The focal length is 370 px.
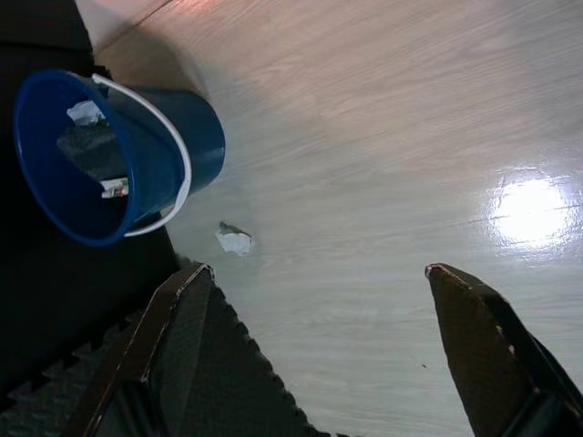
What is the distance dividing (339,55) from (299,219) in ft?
1.03

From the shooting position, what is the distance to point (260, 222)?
0.80 meters

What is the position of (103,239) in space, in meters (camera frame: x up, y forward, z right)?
(-0.038, 0.612, -0.317)

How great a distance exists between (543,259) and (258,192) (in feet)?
1.72

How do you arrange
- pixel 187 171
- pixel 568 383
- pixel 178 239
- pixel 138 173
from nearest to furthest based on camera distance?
pixel 568 383 < pixel 138 173 < pixel 187 171 < pixel 178 239

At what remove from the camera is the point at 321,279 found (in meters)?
0.78

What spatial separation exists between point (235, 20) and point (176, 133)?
0.25m

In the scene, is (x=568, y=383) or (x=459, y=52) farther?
(x=459, y=52)

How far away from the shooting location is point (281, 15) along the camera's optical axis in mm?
642

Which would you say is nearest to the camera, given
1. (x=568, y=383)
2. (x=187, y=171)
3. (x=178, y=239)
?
(x=568, y=383)

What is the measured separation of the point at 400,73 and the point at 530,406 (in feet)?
1.98

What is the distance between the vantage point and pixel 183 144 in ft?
2.02

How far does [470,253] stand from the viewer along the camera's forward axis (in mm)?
635

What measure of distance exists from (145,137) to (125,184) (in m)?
0.16

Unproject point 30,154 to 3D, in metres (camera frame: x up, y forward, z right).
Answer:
(0.108, 0.632, -0.454)

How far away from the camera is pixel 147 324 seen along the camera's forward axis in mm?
76

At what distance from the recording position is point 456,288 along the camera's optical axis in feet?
0.31

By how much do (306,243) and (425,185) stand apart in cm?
26.5

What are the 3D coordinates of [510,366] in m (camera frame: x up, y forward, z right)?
(-0.029, 0.071, 0.042)

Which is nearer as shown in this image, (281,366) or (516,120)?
(516,120)

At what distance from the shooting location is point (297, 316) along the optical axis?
33.12 inches

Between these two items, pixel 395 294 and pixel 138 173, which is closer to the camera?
pixel 138 173

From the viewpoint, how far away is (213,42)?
71.0 centimetres
